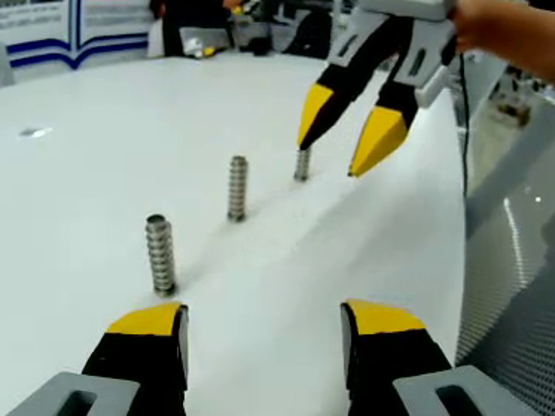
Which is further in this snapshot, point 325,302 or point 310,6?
point 310,6

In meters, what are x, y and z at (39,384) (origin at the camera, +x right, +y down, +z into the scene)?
(-0.124, 0.104, 0.115)

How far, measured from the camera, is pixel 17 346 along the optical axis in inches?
5.02

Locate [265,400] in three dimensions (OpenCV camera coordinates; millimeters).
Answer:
(-4, 102, 143)

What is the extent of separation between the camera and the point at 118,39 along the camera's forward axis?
6.281 ft

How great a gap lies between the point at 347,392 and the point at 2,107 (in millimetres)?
794

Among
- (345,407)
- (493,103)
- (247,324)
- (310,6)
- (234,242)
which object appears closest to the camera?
(345,407)

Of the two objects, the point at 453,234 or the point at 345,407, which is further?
the point at 453,234

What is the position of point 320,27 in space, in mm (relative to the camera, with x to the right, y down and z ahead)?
(348, -1347, 2083)

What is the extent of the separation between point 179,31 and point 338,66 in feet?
4.57

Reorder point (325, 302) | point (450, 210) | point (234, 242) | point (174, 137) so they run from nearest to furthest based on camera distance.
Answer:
1. point (325, 302)
2. point (234, 242)
3. point (450, 210)
4. point (174, 137)

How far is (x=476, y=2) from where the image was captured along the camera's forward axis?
0.19 metres

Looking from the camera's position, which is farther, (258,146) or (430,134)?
(430,134)

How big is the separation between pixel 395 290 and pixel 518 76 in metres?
6.04

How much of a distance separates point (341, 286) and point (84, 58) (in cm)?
236.4

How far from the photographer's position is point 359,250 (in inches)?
10.20

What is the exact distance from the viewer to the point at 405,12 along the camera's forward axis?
0.18 meters

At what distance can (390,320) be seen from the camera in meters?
0.10

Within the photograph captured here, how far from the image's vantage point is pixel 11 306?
0.15 meters

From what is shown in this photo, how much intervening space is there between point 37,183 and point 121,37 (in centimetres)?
227.9

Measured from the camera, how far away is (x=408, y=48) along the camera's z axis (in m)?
0.19

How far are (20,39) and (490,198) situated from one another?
2336 millimetres

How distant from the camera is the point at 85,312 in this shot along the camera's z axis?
0.546 feet
